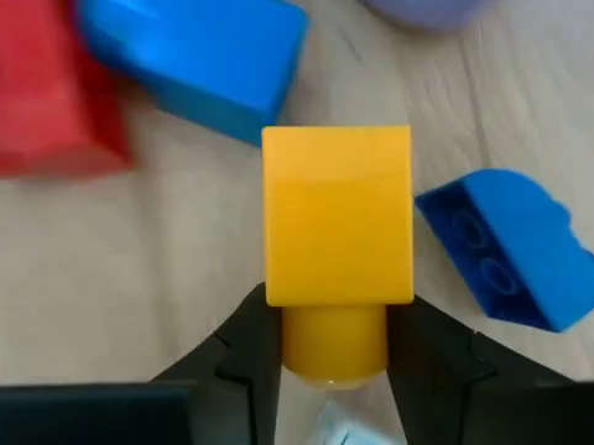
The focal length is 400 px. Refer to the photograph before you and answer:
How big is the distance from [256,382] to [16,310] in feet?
0.323

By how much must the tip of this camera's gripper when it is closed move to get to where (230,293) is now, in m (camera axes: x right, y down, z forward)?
(-0.030, 0.003, 0.020)

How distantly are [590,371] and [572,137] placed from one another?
84 mm

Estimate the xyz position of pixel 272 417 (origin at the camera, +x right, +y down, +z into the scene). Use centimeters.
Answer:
(-0.5, 4.1, 8.4)

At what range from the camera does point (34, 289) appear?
0.404 ft

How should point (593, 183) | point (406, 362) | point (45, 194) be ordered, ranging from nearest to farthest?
point (406, 362), point (45, 194), point (593, 183)

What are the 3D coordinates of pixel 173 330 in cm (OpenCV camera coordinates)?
(-3.9, 3.5, 12.7)

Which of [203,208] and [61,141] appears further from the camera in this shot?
[203,208]

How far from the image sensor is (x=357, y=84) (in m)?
0.143

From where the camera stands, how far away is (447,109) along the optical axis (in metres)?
0.145

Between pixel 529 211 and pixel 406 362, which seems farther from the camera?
pixel 529 211

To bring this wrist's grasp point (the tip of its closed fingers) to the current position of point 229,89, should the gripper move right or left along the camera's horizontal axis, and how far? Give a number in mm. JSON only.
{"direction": "left", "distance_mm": 26}

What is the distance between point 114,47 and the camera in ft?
0.347

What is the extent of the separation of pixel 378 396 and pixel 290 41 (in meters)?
0.112

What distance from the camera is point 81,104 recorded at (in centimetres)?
10.2

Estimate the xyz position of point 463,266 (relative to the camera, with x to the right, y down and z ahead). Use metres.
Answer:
(0.053, 0.014, 0.129)

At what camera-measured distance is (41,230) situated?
0.411 ft

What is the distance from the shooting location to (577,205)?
14.6cm

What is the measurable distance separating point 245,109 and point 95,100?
1.69 inches

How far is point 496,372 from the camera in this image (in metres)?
0.060

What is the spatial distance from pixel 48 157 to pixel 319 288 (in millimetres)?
81

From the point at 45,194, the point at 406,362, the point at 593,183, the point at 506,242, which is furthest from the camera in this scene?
the point at 593,183

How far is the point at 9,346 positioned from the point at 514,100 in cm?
19.0

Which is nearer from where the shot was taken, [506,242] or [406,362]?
[406,362]

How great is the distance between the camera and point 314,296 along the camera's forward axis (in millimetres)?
85

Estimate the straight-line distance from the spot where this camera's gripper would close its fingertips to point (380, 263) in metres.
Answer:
0.029

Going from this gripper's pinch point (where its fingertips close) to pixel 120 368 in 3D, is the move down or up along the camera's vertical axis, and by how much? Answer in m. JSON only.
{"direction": "down", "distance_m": 0.026}
